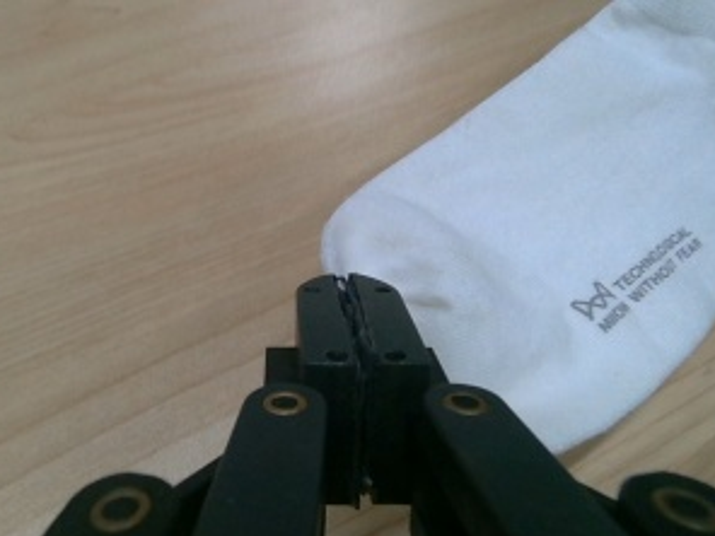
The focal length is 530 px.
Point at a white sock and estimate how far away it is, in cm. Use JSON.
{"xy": [571, 228], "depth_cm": 13.6}
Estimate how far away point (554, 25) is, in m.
0.194
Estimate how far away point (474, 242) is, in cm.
13.2
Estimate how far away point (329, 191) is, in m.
0.160
